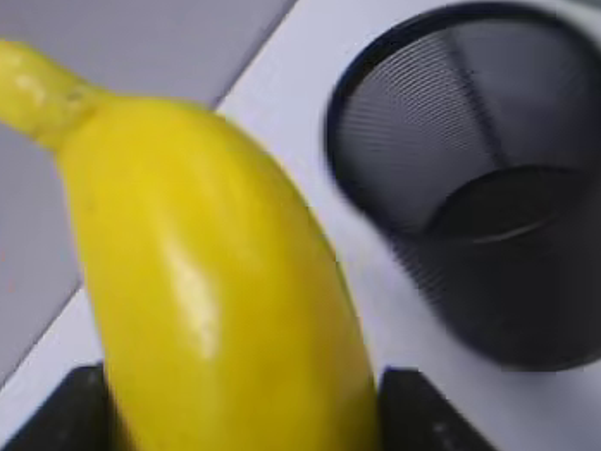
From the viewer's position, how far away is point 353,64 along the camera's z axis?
25.7 centimetres

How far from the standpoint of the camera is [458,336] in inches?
11.77

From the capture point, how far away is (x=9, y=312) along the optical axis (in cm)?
36.3

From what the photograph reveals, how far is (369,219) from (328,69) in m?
0.175

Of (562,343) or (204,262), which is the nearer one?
(204,262)

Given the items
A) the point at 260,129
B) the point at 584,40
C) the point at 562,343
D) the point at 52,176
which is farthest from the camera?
the point at 260,129

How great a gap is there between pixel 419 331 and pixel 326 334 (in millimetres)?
216

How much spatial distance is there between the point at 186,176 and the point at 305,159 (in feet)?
0.873

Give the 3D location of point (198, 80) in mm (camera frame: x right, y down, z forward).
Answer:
(-48, -69, 398)

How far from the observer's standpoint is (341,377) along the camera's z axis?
105 millimetres

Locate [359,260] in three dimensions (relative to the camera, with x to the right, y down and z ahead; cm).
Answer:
(2.3, 1.4, 33.8)

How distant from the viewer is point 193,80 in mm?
395

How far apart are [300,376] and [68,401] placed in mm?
29

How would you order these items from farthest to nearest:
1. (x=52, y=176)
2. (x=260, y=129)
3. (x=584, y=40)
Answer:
(x=260, y=129), (x=52, y=176), (x=584, y=40)

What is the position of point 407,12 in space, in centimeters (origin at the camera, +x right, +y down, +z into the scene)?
(4.8, -9.7, 38.9)

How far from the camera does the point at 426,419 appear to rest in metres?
0.103

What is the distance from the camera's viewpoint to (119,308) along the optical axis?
106 millimetres

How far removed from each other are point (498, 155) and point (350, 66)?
8.6 centimetres

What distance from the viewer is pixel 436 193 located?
1.048ft

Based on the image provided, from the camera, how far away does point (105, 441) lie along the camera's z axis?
4.12 inches

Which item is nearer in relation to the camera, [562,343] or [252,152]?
[252,152]

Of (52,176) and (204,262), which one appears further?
(52,176)

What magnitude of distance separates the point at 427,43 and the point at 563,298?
3.35 inches
